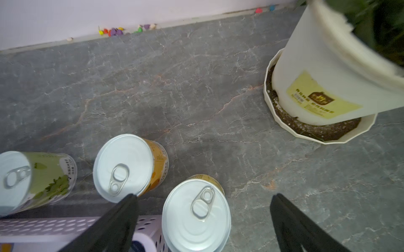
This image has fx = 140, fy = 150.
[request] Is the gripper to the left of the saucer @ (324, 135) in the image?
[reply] yes
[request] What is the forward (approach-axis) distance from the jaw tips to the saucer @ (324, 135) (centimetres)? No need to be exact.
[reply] approximately 12 cm
